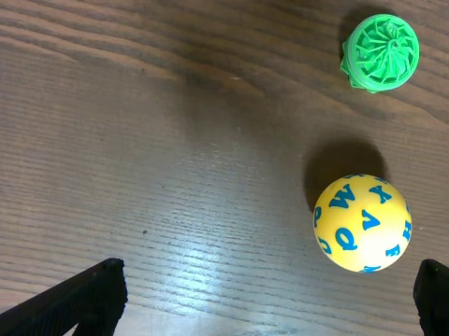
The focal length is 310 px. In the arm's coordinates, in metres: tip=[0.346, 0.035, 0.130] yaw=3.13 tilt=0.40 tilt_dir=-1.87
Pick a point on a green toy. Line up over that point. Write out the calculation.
Green toy: pixel (381, 47)
Going straight down, the gripper lands at: (243, 199)
Offset right in the image ≈ 0.092 m
Offset up in the image ≈ 0.109 m
Image right, in the arm's axes = (cos(yaw), sin(yaw)) = (cos(3.13), sin(3.13)) = (-1.000, 0.012)
Image up, in the arm's axes = (-sin(yaw), cos(yaw)) = (-0.012, -1.000)
Move = offset right × image right + offset up × image up = 0.092 × (-1.000, 0.012) + 0.109 × (-0.012, -1.000) = (-0.093, -0.108) m
Goal = tip + move = (0.346, 0.035) + (-0.093, -0.108) = (0.253, -0.073) m
Length of the move = √((-0.093)² + (-0.108)²) = 0.143 m
Already lined up (within 0.02 m)? 0.143 ≥ 0.02, so no
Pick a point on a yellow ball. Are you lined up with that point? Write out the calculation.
Yellow ball: pixel (362, 216)
Going straight down, the gripper lands at: (243, 199)
Offset right in the image ≈ 0.068 m
Offset up in the image ≈ 0.000 m
Image right, in the arm's axes = (cos(yaw), sin(yaw)) = (cos(3.13), sin(3.13)) = (-1.000, 0.012)
Image up, in the arm's axes = (-sin(yaw), cos(yaw)) = (-0.012, -1.000)
Move = offset right × image right + offset up × image up = 0.068 × (-1.000, 0.012) + 0.000 × (-0.012, -1.000) = (-0.068, 0.001) m
Goal = tip + move = (0.346, 0.035) + (-0.068, 0.001) = (0.278, 0.036) m
Length of the move = √((-0.068)² + 0.001²) = 0.068 m
Lined up (within 0.02 m)? 0.068 ≥ 0.02, so no
